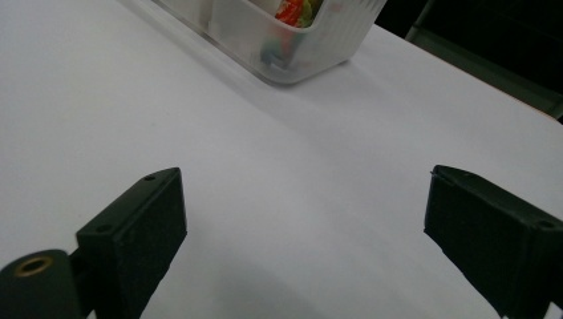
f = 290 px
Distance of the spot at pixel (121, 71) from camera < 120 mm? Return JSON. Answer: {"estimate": false}
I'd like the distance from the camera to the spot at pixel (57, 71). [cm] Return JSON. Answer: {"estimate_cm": 18.1}
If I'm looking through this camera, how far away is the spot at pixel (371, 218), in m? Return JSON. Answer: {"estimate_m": 0.168}
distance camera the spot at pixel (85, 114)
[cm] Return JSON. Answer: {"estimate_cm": 16.3}
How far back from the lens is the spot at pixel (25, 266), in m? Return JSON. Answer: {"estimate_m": 0.056}
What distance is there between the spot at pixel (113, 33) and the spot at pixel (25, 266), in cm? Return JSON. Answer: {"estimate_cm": 22.1}
